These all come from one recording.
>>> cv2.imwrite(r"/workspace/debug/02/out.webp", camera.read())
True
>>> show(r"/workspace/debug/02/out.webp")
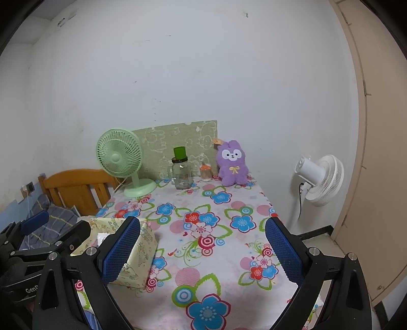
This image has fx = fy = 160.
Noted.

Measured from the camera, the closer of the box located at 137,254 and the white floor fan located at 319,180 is the box.
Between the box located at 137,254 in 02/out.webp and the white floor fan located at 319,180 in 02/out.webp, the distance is 0.814 metres.
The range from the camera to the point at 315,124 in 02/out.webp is 0.707 metres.
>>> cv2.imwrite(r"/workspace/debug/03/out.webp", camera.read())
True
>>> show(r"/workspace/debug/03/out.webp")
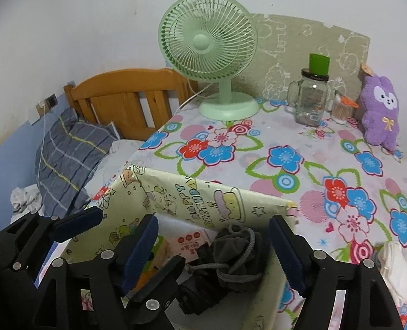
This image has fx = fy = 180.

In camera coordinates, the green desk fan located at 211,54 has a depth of 0.323 metres.
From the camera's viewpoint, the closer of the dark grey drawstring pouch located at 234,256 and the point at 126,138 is the dark grey drawstring pouch located at 234,256.
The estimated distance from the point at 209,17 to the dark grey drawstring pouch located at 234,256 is 0.383 metres.
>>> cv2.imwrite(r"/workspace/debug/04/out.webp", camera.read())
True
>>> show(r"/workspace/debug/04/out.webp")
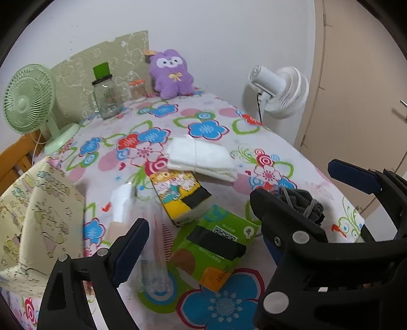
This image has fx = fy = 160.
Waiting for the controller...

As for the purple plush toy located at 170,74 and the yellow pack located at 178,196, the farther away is the purple plush toy.
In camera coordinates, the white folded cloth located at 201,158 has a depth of 0.184 metres.
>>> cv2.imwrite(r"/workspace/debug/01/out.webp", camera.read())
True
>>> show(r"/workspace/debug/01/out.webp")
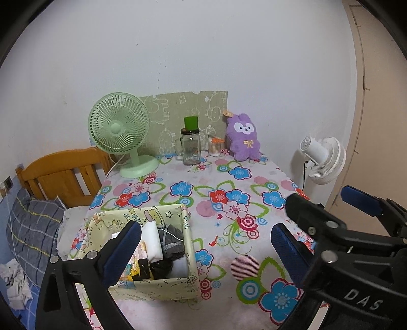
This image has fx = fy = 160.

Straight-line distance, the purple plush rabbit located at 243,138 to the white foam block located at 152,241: 0.531 metres.
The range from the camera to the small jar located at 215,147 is 0.666 metres.
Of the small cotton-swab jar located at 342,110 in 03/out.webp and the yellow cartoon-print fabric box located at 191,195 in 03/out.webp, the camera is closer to the yellow cartoon-print fabric box.
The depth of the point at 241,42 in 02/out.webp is 0.553 metres.
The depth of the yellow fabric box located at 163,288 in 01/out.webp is 0.164 metres.
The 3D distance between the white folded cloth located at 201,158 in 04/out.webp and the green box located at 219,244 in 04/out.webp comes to 0.099 metres.
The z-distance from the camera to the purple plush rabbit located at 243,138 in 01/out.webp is 0.617 metres.
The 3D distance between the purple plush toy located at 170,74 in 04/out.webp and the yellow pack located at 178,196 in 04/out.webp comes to 0.446 metres.
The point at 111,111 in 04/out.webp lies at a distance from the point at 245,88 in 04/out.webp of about 0.654 metres.
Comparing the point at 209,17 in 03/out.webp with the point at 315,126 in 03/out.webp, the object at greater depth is the point at 315,126 in 03/out.webp.
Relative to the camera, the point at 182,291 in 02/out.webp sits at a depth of 0.263 metres.
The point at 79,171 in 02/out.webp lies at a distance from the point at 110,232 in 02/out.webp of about 0.694 metres.
